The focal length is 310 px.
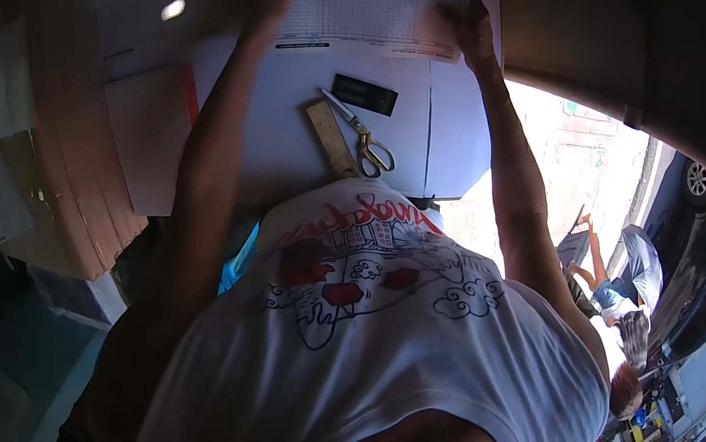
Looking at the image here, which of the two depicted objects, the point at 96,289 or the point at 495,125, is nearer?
the point at 495,125

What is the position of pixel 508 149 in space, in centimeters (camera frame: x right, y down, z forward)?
(22.1, -9.3, 38.8)

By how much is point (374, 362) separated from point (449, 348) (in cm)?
5.4

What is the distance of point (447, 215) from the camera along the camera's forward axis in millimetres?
1800

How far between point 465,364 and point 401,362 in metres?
0.04

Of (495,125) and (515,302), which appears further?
(495,125)

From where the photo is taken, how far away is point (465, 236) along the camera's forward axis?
6.131 feet

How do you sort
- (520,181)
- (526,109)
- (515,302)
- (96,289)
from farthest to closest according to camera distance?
(526,109)
(96,289)
(520,181)
(515,302)

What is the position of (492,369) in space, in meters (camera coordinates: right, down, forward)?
(0.101, 0.106, 0.186)

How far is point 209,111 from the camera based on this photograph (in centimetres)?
32.9

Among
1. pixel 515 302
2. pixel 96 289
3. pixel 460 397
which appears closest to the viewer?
pixel 460 397

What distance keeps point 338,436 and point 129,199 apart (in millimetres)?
687

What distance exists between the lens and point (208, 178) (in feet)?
1.09

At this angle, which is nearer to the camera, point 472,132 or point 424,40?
point 424,40

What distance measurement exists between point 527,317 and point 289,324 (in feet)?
0.64

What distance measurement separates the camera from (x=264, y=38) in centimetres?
35.4

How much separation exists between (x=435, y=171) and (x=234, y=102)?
1.425ft

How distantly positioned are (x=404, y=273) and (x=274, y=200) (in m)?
0.47

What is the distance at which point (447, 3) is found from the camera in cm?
38.3

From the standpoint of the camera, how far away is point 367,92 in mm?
542

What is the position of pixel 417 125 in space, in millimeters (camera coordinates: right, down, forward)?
(130, -184, 585)

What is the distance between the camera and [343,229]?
0.34 metres

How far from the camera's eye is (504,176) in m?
0.40
